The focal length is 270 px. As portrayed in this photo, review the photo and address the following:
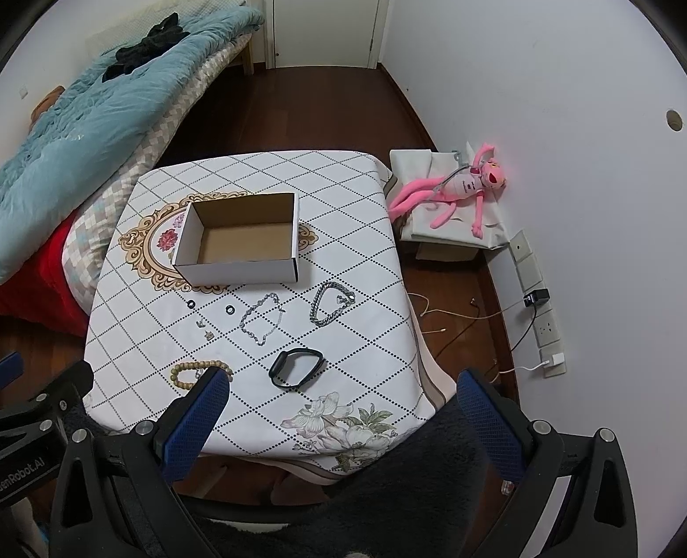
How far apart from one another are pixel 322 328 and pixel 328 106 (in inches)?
61.11

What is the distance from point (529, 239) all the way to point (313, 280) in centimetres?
65.6

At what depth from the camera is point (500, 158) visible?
0.736 m

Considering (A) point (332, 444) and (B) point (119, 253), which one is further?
(B) point (119, 253)

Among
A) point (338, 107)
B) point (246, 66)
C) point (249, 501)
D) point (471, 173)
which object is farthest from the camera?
point (246, 66)

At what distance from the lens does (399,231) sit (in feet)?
2.724

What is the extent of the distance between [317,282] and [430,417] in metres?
0.263

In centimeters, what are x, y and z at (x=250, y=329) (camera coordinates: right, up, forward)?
(-13.3, -7.2, 37.0)

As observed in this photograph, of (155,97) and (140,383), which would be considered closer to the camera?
(140,383)

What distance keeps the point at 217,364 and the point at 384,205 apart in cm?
39.2

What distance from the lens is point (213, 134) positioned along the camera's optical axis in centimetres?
124.7

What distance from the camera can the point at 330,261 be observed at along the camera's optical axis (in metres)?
0.430

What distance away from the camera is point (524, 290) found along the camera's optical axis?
2.298ft

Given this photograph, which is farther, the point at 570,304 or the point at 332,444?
the point at 570,304

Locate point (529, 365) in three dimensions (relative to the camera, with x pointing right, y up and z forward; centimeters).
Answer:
(57.5, -25.9, 66.5)

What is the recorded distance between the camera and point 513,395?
712mm

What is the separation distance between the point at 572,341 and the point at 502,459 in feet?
2.299

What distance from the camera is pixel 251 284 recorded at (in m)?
0.400

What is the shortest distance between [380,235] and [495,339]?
673 mm

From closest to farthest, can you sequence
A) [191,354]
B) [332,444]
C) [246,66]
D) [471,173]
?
[332,444], [191,354], [471,173], [246,66]

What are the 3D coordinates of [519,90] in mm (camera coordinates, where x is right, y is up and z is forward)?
(534, 582, 545)

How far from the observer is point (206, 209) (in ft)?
1.299

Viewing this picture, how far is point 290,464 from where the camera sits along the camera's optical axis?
0.357 meters
